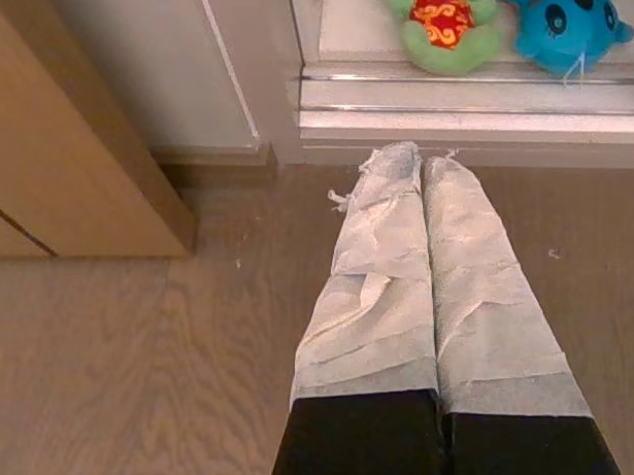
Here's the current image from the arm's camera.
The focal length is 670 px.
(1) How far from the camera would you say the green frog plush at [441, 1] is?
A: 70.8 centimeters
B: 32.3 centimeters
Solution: A
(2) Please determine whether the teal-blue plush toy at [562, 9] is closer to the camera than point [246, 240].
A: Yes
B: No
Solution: A
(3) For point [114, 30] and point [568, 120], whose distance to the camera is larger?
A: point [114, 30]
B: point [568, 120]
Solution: B
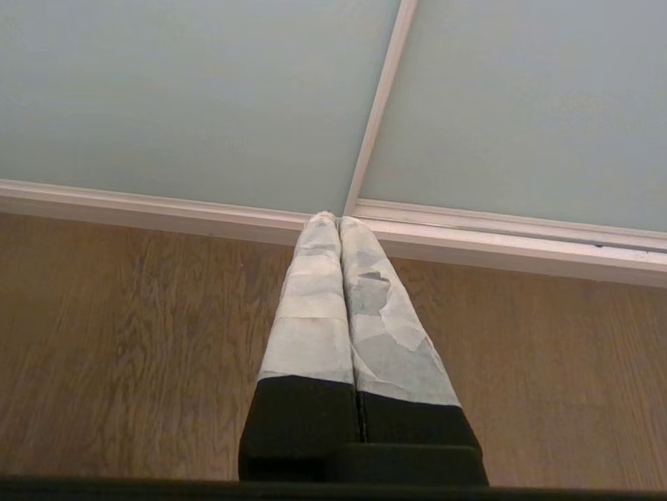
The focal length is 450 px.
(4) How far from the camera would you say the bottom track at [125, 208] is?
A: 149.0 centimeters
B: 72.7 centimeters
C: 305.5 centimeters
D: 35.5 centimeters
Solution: B
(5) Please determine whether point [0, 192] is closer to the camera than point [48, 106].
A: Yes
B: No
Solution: B
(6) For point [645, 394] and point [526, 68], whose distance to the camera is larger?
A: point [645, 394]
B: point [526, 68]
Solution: A
